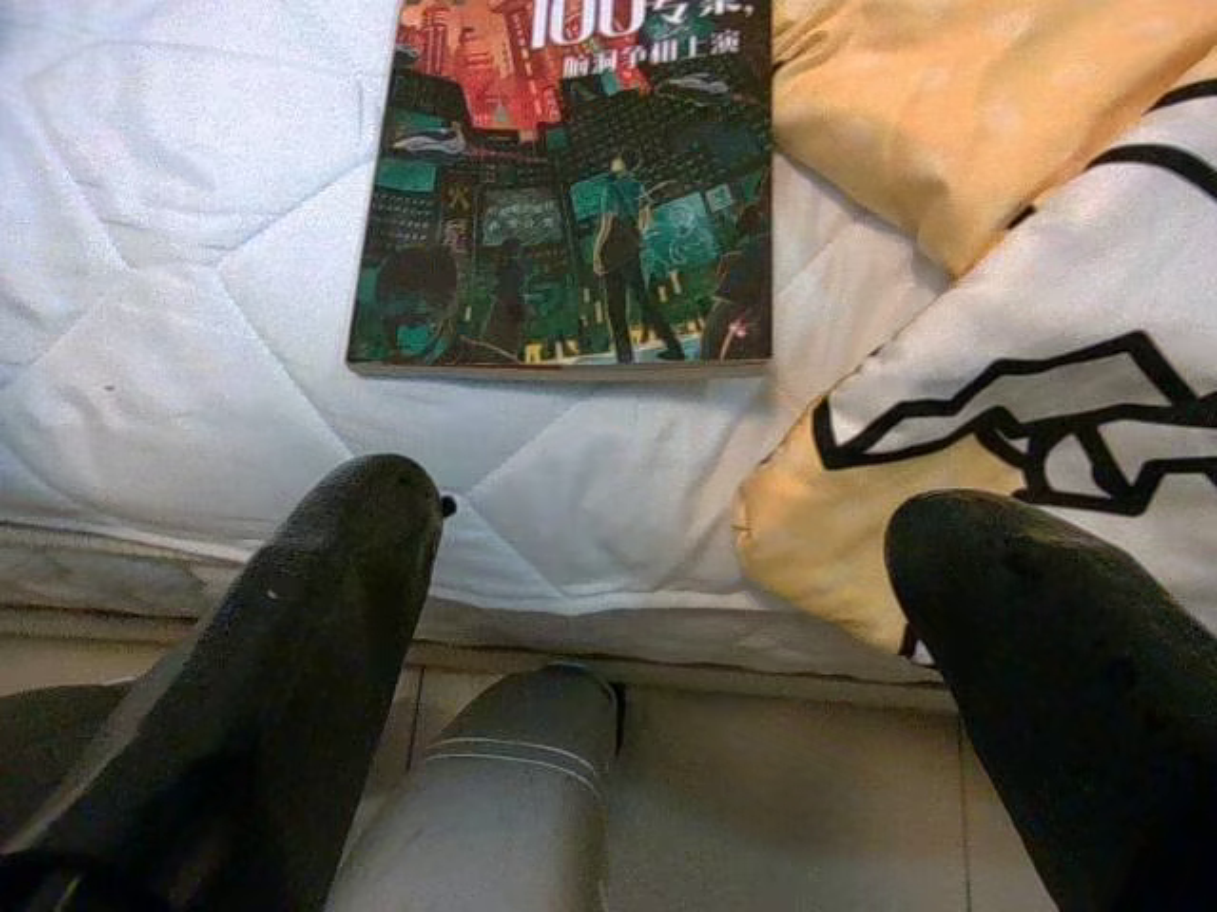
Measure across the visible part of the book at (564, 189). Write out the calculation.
True size ≈ 14.2 cm
Edge pixels: (371, 189), (769, 189)
Size in pixels = 769 − 371 = 398 px
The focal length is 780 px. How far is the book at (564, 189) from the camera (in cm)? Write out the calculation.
Distance from the camera = focal length × true size / size in pixels = 780 × 14.2 / 398 = 27.8 cm
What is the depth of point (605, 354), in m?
0.25
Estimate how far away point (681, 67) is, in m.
0.27
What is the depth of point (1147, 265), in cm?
21.2
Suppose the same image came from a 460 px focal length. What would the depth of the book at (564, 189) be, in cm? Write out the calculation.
Distance from the camera = focal length × true size / size in pixels = 460 × 14.2 / 398 = 16.4 cm
